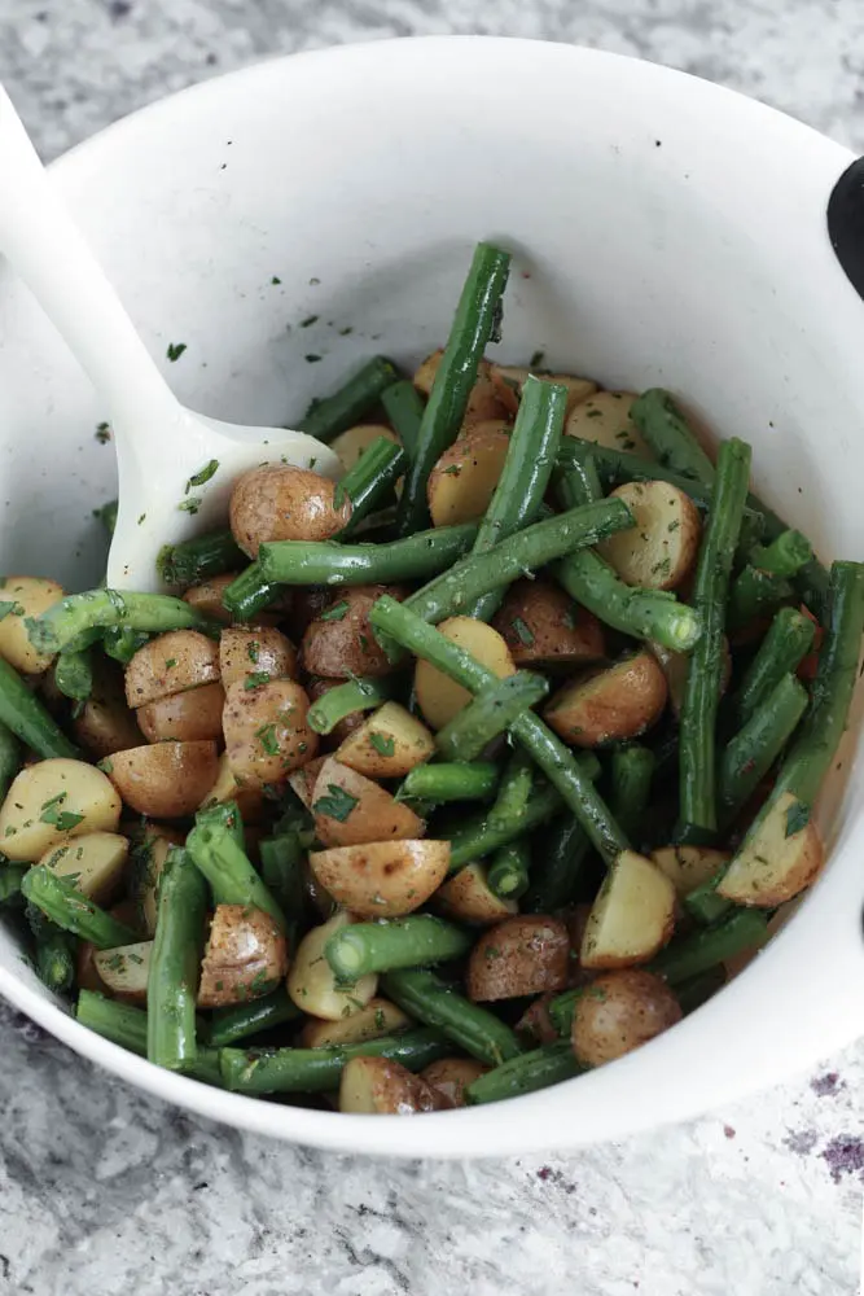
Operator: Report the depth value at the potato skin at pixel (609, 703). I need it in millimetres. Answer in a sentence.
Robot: Seen from the camera, the potato skin at pixel (609, 703) lies at a depth of 475 millimetres.
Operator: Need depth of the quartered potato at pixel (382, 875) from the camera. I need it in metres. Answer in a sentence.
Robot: The depth of the quartered potato at pixel (382, 875) is 0.45 metres.
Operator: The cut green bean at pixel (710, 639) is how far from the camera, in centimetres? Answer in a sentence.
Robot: The distance from the camera to the cut green bean at pixel (710, 639) is 48 centimetres.
